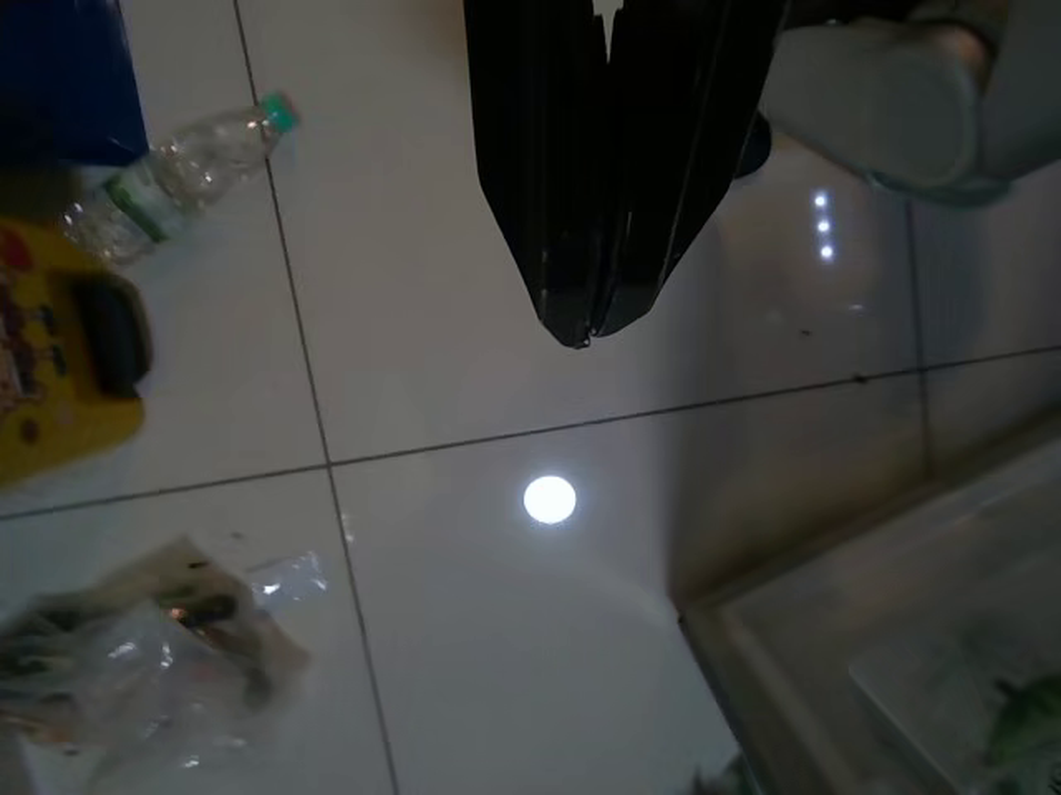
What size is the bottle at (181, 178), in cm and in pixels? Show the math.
Actual size ≈ 20.6 cm
Endpoints: (82, 249), (287, 103)
Apparent size = √((287 − 82)² + (249 − 103)²) = 252 px
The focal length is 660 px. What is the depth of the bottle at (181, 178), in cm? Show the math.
Depth = focal length × actual size ÷ apparent size = 660 × 20.6 ÷ 252 = 54.0 cm
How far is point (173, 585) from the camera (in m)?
0.611
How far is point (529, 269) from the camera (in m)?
0.087
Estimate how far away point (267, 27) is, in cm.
54.2
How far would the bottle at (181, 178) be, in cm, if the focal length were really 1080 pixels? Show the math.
Depth = focal length × actual size ÷ apparent size = 1080 × 20.6 ÷ 252 = 88.3 cm
